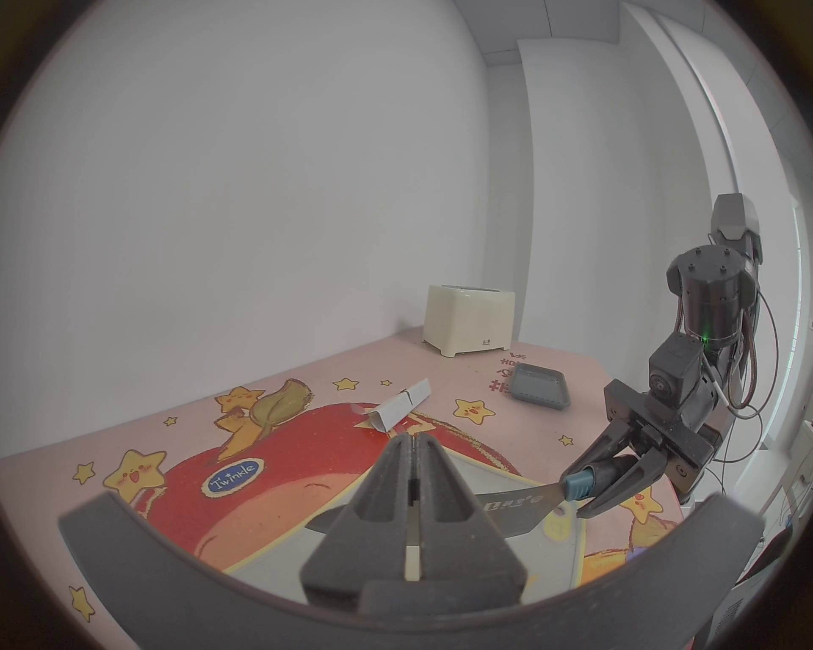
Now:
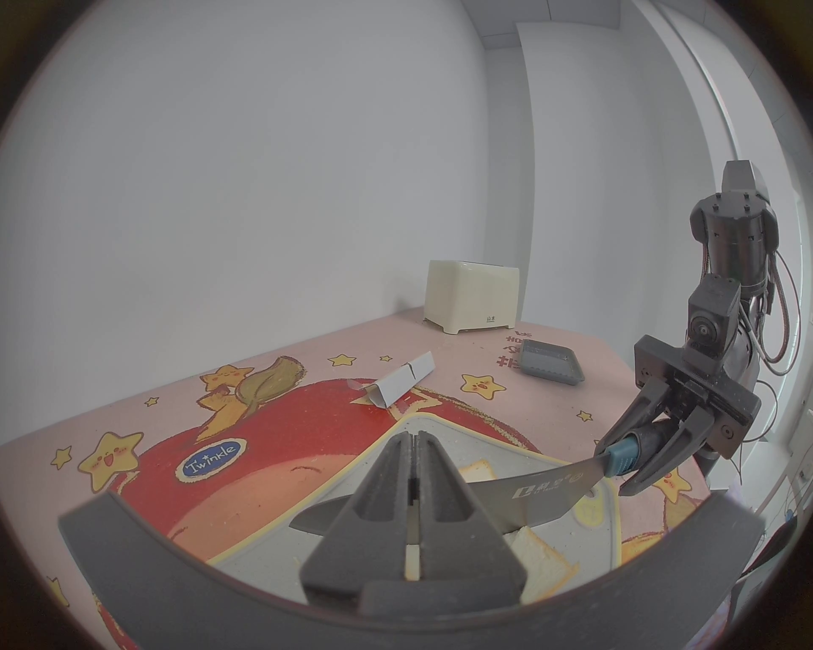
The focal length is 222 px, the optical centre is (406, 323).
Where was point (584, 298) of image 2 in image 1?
[581, 316]
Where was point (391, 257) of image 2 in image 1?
[392, 281]
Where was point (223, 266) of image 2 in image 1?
[236, 296]
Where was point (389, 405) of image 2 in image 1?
[388, 429]
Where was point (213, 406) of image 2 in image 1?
[230, 428]
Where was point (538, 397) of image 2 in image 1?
[525, 422]
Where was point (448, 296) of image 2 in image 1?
[446, 321]
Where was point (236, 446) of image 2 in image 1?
[255, 465]
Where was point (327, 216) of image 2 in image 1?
[332, 246]
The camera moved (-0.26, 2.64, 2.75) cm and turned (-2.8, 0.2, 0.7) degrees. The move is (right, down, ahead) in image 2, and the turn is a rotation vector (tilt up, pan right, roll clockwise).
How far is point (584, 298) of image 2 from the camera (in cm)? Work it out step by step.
In image 1: (581, 316)
Lens distortion: too large to triangulate
Depth ≈ 77.6 cm
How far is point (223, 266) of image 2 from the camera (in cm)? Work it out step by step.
In image 1: (236, 296)
Lens distortion: too large to triangulate
Depth ≈ 22.8 cm
